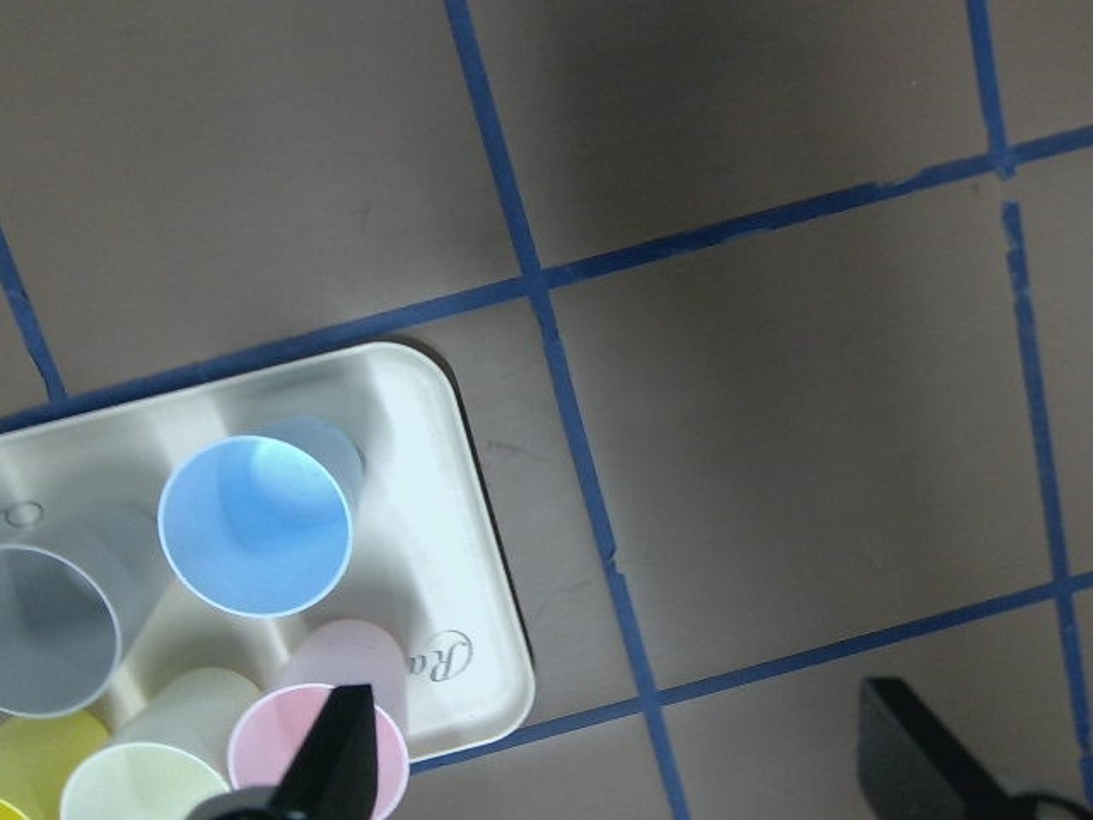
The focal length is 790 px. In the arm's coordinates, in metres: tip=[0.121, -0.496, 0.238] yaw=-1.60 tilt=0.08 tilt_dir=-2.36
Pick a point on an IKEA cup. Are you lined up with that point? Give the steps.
IKEA cup: at (40, 750)
Where the gripper would land: (548, 441)
Error right in the picture ≈ -0.248 m
Error up in the picture ≈ -0.133 m
Picture right, in the arm's axes = (cos(yaw), sin(yaw)) = (cos(-1.60), sin(-1.60)) = (-0.029, -1.000)
Picture up, in the arm's axes = (-sin(yaw), cos(yaw)) = (1.000, -0.029)
Move = error right · picture right + error up · picture up = -0.248 · (-0.029, -1.000) + (-0.133) · (1.000, -0.029) = (-0.126, 0.252) m
Goal = tip + move = (0.121, -0.496) + (-0.126, 0.252) = (-0.005, -0.244) m
Length of the move = √((-0.126)² + 0.252²) = 0.282 m
Lined up (within 0.02 m)? 0.282 ≥ 0.02, so no
